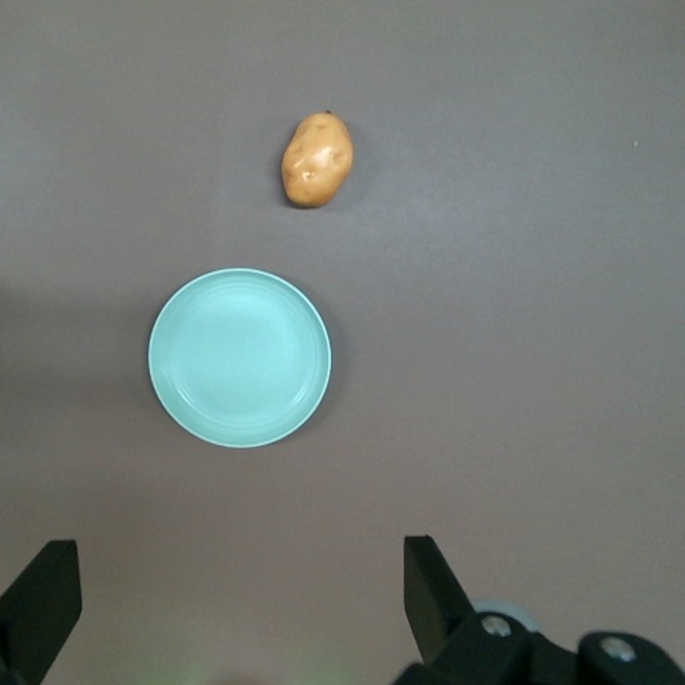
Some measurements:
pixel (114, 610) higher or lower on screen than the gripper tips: Lower
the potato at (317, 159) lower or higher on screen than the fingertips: Higher
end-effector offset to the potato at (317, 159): Right: 4.2 cm / up: 18.1 cm / forward: 39.8 cm
